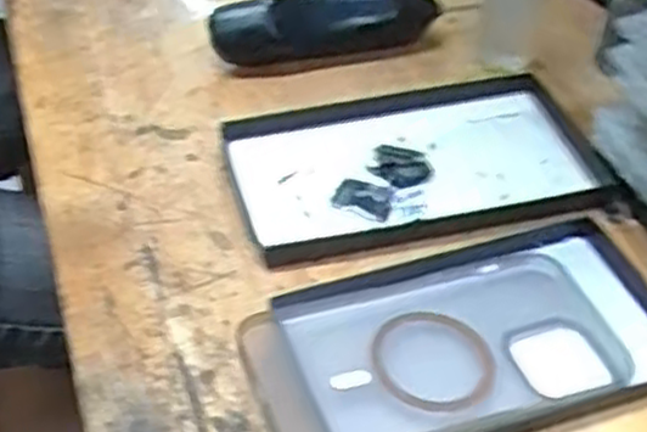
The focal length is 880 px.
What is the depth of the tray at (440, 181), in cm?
48.4
